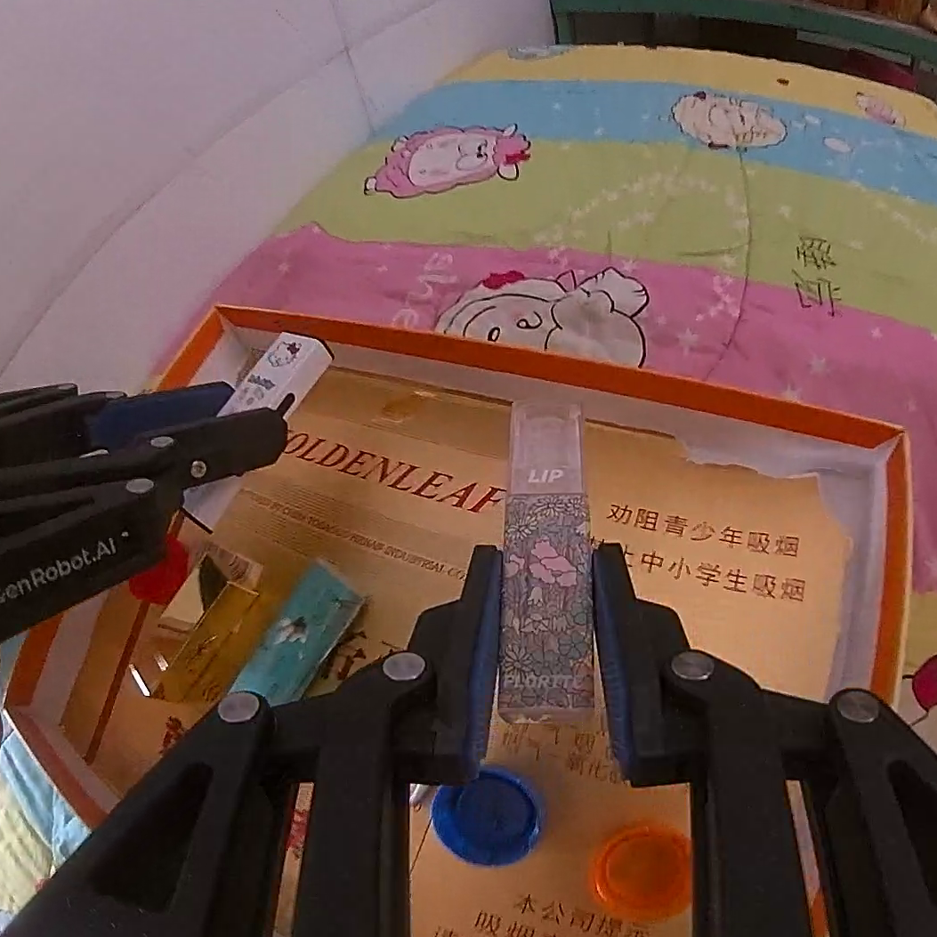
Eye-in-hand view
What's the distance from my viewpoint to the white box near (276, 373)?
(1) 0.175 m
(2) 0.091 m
1
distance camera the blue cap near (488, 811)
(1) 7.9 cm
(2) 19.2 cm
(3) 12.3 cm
3
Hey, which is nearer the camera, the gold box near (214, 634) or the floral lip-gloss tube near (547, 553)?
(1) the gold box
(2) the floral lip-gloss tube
2
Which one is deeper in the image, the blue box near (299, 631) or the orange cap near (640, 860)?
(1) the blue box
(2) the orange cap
1
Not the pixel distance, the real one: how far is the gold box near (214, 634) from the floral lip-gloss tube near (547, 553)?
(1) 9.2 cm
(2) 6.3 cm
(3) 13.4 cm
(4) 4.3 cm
3
